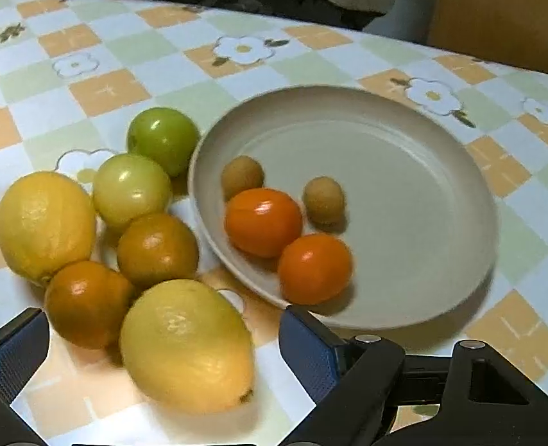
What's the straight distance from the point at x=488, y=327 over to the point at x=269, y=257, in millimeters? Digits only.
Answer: 141
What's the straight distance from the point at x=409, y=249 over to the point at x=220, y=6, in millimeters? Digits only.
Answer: 1201
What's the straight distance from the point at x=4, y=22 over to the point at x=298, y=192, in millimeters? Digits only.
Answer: 397
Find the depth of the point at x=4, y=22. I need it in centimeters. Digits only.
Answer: 44.4
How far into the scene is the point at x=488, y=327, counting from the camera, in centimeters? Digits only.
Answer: 26.6
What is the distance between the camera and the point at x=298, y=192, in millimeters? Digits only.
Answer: 310
